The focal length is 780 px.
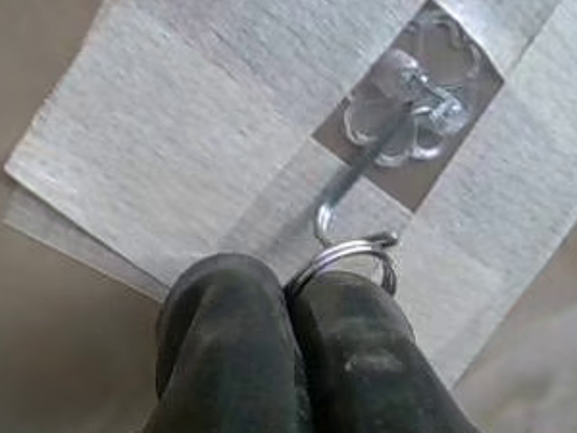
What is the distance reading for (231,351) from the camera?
0.258ft

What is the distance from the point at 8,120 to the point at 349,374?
0.052 m

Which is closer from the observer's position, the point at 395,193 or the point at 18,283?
the point at 18,283

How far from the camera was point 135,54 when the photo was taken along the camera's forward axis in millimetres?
97

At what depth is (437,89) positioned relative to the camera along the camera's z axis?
117 millimetres

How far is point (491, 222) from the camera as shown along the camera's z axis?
0.438 ft

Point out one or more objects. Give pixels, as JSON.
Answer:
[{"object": "silver key ring", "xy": [347, 260]}]

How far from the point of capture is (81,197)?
0.101 meters

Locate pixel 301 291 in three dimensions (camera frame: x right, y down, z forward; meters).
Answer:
(0.001, 0.011, 0.115)

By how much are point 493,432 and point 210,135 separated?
9.6 cm

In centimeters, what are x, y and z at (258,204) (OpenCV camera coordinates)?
(-0.5, -0.2, 11.3)

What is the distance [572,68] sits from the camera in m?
0.126

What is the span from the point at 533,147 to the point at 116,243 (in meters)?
0.069

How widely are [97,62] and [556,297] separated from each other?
98 mm

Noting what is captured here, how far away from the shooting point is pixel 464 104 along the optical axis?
4.74 inches

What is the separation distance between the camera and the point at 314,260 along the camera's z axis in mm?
121

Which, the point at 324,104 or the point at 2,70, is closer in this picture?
the point at 2,70
